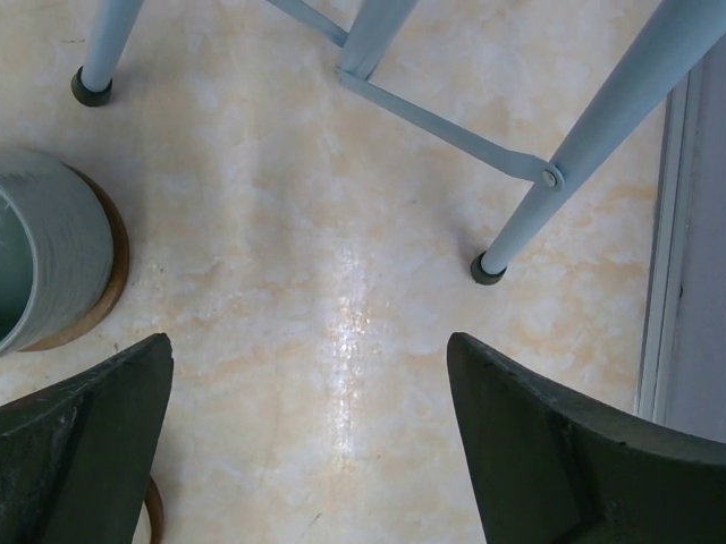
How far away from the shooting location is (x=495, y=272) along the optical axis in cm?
29.2

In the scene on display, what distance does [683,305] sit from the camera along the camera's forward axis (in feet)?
1.19

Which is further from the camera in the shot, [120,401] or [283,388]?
[283,388]

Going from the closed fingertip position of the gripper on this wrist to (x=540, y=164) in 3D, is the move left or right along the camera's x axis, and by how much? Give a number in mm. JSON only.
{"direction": "right", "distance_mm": 74}

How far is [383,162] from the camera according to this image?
0.30m

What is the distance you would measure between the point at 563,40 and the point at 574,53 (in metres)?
0.01

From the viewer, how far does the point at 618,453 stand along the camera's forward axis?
0.226ft

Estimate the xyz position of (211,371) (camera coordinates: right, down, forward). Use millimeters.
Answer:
(-92, 60, 291)

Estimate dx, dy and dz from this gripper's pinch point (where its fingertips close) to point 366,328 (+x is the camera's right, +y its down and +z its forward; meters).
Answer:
(0.018, 0.014, 0.160)

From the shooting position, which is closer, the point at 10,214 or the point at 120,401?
the point at 120,401

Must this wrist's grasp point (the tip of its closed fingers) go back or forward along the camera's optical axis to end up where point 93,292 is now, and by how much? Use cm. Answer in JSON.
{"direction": "forward", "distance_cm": 9.7}

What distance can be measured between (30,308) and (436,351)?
0.23 meters

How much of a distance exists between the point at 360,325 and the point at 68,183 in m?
0.18

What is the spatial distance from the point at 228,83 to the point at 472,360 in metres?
0.23

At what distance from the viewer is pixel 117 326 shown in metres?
0.28

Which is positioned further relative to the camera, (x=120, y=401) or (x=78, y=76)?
(x=78, y=76)

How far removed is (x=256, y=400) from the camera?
0.30 metres

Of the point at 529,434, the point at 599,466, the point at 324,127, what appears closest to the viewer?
the point at 599,466

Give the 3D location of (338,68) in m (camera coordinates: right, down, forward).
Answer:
(-0.013, -0.107, 0.258)

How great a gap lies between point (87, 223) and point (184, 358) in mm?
99

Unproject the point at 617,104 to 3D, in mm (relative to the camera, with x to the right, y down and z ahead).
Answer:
(62, -41, 125)

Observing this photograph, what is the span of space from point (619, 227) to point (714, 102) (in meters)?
0.12

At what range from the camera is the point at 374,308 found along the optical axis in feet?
1.01

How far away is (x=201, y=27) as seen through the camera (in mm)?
274

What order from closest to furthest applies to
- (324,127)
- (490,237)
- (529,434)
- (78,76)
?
(529,434) < (78,76) < (324,127) < (490,237)

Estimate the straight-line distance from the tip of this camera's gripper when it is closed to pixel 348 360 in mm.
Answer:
164

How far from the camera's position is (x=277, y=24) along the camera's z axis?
28.2 centimetres
